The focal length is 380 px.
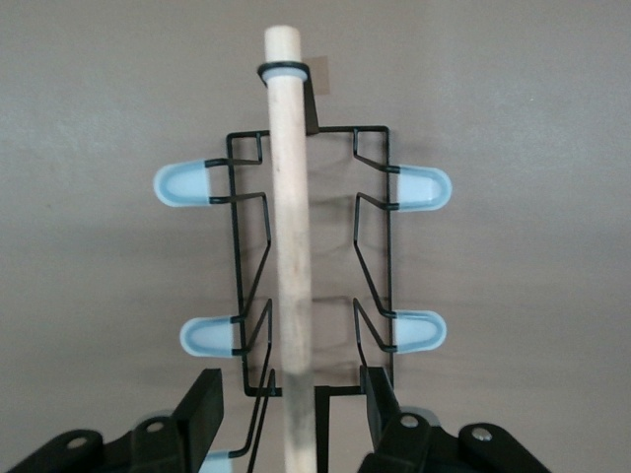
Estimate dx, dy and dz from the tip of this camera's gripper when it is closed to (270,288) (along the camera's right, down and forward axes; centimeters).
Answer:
(-3.1, -2.1, 16.9)

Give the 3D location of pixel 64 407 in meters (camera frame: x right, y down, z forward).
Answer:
(-0.237, 0.156, 0.353)

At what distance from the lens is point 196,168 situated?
17.1cm

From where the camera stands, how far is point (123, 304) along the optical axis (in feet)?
1.112

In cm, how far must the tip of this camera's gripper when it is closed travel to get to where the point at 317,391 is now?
19.3

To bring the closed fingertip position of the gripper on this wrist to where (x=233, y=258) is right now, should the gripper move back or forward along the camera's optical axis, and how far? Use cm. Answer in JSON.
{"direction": "forward", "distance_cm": 16.6}

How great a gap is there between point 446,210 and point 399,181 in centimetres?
16.6

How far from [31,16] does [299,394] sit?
368 millimetres

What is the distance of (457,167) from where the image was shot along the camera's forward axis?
31.5 cm

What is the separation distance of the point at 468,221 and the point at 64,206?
1.139 ft

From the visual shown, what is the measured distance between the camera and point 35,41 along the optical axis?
0.313m

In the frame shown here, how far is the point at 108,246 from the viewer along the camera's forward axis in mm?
333

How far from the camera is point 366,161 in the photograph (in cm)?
31.4

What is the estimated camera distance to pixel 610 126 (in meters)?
0.307

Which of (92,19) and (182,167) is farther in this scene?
(92,19)

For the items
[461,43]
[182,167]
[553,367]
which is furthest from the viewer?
[553,367]

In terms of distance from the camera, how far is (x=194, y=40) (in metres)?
0.309

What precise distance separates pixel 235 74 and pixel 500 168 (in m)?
0.232

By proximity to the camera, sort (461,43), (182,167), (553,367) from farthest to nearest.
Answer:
1. (553,367)
2. (461,43)
3. (182,167)

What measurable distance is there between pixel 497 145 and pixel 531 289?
0.126 meters

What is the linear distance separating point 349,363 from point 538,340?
0.547ft

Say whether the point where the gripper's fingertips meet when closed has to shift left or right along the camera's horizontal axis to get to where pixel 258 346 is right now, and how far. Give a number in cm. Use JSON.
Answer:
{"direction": "left", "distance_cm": 4.3}

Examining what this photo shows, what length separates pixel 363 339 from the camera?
13.24 inches

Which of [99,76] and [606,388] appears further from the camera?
[606,388]

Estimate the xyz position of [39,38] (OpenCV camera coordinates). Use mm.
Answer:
(-229, -166, 312)

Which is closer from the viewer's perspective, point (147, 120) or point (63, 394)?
point (147, 120)

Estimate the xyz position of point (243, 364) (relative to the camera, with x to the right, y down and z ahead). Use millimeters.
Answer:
(-67, 110, 341)
